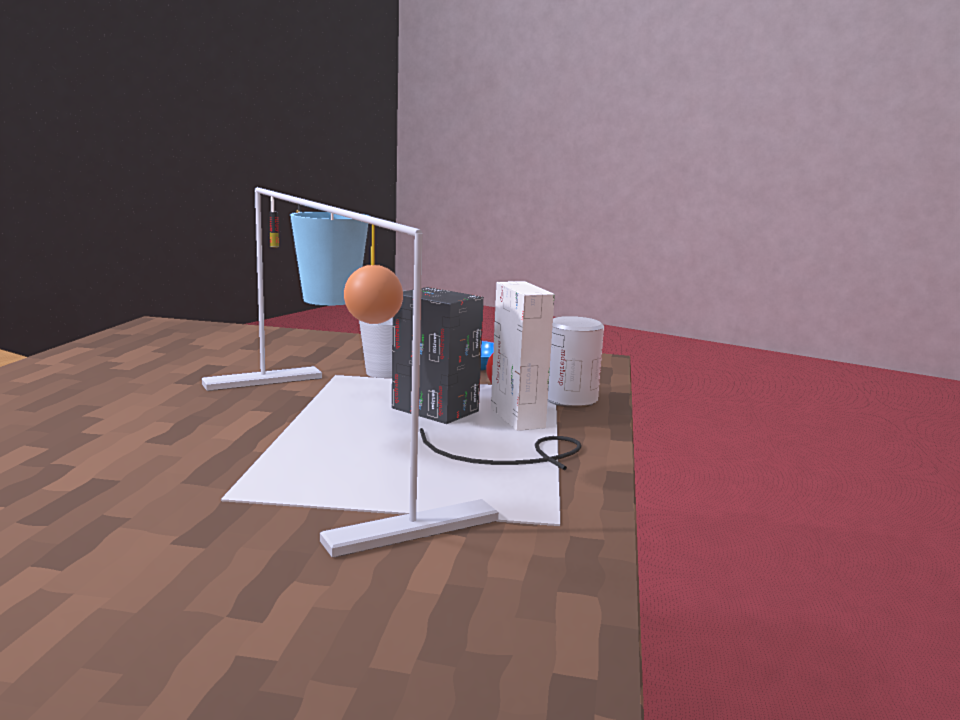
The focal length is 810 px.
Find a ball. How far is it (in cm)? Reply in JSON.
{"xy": [373, 294], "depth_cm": 71.8}
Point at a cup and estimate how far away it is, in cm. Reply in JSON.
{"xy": [327, 254], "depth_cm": 83.6}
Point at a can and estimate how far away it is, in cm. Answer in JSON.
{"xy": [575, 361], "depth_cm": 105.1}
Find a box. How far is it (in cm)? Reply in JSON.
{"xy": [439, 354], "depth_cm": 97.3}
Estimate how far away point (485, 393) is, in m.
1.117
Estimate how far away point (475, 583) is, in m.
0.639
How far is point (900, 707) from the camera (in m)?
1.496
